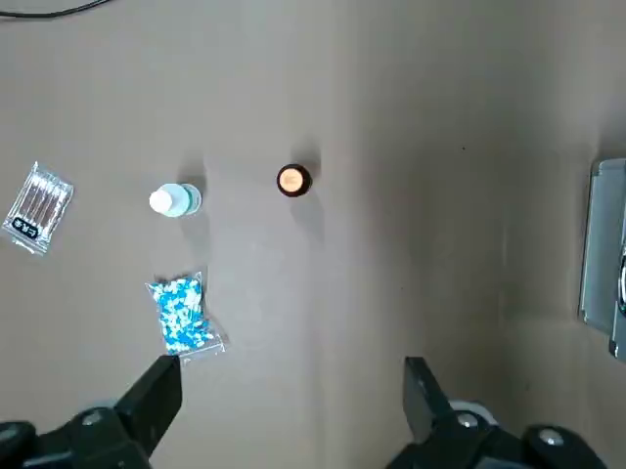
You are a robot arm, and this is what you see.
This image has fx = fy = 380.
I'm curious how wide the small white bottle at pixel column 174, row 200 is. Approx. 4 centimetres
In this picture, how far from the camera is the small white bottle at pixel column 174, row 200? Approx. 50 centimetres
